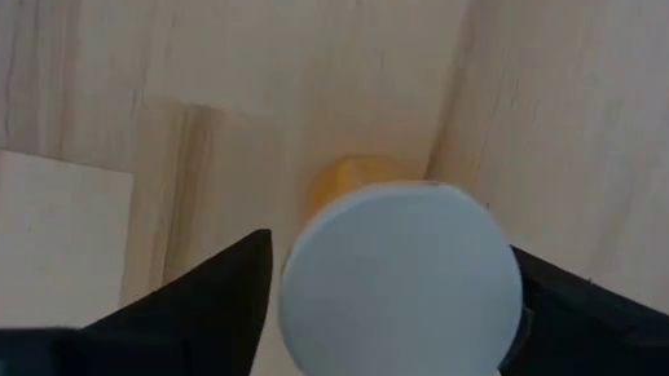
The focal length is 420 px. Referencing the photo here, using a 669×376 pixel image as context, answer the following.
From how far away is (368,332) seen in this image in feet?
0.248

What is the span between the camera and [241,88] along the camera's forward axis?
130 mm

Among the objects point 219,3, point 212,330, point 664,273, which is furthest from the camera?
point 664,273

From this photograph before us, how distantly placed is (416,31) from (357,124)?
3.4 centimetres

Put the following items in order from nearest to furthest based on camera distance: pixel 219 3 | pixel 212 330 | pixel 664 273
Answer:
pixel 212 330
pixel 219 3
pixel 664 273

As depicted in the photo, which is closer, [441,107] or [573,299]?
[573,299]

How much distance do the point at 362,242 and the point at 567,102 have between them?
10.5cm

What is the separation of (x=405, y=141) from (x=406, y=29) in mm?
35

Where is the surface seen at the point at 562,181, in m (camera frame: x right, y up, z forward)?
(0.079, 0.002, 0.143)

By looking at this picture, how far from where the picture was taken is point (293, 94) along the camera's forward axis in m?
0.132

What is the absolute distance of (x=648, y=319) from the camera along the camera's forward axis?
2.47 inches

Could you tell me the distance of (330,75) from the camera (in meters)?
0.131

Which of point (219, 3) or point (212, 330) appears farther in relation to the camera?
point (219, 3)

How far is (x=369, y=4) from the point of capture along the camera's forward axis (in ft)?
0.418

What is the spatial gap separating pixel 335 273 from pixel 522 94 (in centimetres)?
9.9

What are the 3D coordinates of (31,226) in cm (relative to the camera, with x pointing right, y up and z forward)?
(-9.8, -1.3, 13.5)

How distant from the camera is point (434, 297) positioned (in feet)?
0.244

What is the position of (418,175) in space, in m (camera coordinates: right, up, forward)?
(0.028, 0.004, 0.140)

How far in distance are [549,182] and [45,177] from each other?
166mm

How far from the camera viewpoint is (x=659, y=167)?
144 millimetres

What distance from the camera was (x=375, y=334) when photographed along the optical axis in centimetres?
7.6

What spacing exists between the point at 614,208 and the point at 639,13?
0.066 meters

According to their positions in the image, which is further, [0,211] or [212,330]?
[0,211]
